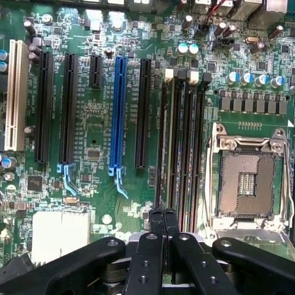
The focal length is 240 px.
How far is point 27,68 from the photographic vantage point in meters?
0.195

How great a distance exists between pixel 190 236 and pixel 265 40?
0.191 meters

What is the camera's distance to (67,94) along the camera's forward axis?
0.194m

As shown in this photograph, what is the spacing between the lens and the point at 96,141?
20.5cm

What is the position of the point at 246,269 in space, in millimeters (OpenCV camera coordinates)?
(39, 47, 94)

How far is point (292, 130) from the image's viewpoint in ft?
0.719

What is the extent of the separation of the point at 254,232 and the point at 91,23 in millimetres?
226

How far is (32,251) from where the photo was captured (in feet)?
0.624

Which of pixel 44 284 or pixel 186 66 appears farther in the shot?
pixel 186 66

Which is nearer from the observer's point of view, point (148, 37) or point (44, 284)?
point (44, 284)

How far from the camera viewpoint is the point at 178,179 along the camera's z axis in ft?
0.682

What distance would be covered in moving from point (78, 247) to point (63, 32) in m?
0.179

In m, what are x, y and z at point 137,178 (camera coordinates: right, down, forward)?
(-0.009, 0.026, 0.208)

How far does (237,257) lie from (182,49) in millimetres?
164

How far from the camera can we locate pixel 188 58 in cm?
21.1

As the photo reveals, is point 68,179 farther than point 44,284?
Yes

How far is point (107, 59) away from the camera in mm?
205
